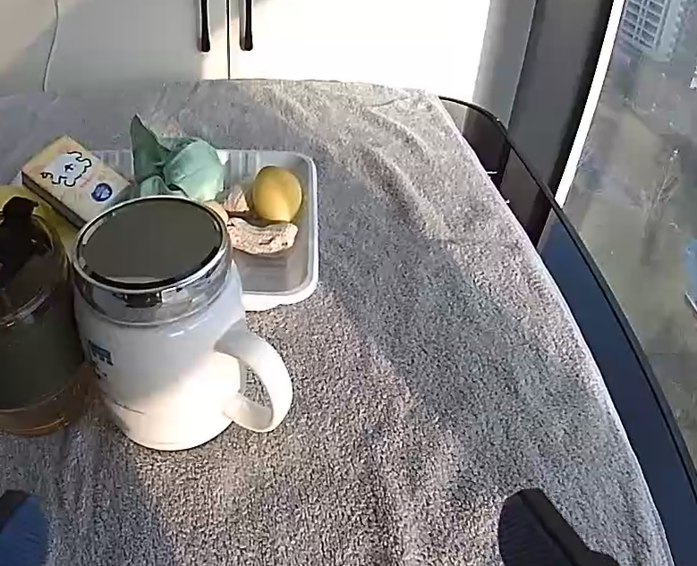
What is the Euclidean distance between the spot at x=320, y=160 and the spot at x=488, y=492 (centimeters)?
36.9 centimeters
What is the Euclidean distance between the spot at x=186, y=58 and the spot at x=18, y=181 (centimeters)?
36.3 centimeters
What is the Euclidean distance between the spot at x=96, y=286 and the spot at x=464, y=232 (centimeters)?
34.2 centimeters
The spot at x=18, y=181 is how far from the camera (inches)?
18.8 inches
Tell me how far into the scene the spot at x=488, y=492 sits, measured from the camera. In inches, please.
11.5 inches
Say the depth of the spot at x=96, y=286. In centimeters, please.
21.8 centimeters
